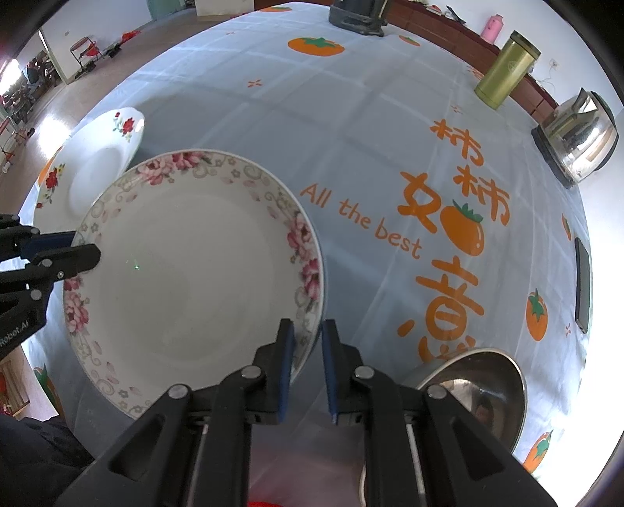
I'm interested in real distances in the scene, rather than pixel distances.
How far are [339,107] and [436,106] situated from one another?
0.150 meters

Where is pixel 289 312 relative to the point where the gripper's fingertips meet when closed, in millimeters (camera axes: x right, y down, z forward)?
(-10, -11, 5)

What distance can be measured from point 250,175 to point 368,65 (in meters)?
0.289

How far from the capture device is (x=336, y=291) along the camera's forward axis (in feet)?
0.527

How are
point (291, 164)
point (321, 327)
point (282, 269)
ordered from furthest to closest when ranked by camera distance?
point (291, 164), point (282, 269), point (321, 327)

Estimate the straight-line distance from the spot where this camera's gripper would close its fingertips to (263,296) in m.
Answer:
0.035

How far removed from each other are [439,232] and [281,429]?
197 millimetres

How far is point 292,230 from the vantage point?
0.138m

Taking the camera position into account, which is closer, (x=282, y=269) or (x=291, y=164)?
(x=282, y=269)

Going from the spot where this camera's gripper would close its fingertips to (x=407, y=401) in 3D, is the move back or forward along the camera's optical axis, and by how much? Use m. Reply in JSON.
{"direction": "back", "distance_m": 0.064}

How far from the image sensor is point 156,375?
0.406ft

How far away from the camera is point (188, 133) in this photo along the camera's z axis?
0.191m

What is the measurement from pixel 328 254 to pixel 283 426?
12.4 centimetres

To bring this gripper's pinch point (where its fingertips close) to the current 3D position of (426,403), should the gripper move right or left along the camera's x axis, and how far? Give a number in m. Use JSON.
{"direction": "right", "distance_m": 0.037}

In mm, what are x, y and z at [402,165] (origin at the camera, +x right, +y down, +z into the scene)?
(91, -94, 195)

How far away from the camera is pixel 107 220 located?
125 millimetres

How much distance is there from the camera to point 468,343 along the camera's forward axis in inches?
6.14

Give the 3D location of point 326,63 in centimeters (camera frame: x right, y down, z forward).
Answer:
(2.9, -28.0, 23.9)

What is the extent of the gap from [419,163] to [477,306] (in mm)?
144

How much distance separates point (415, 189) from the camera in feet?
0.619

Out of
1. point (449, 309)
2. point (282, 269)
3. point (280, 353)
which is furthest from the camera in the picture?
point (449, 309)

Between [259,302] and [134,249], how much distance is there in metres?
0.101

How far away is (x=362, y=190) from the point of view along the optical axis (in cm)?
18.3

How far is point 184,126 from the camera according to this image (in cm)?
19.3

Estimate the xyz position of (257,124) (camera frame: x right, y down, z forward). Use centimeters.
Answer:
(-4.6, -13.6, 19.6)

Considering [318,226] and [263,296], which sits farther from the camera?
[318,226]

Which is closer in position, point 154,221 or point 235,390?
point 235,390
